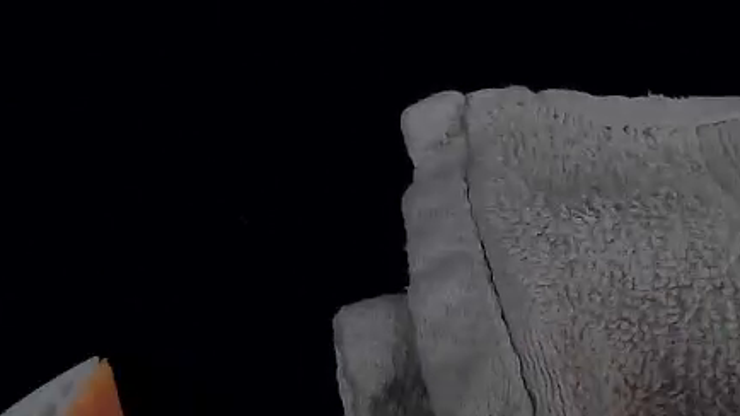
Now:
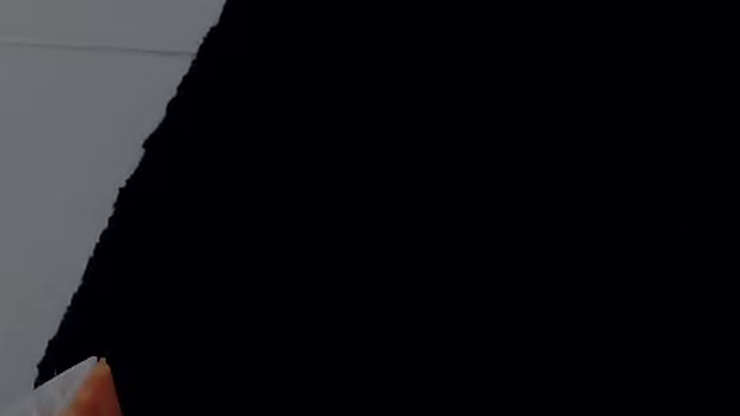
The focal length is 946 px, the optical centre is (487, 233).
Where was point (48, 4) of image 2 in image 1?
out of view
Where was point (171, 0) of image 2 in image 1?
out of view
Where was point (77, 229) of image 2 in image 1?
out of view
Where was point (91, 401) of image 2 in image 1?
on the gripper
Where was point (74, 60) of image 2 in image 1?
out of view
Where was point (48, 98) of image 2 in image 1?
out of view
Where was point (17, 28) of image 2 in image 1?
out of view
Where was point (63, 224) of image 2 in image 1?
out of view
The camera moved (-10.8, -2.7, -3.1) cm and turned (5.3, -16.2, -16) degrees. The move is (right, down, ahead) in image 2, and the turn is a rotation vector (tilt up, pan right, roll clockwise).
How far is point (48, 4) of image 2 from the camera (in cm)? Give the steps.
Same point in image 1: out of view, so can't triangulate
Depth ≈ 33.0 cm
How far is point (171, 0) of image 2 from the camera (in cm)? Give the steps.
Same point in image 1: out of view, so can't triangulate
Depth ≈ 32.3 cm
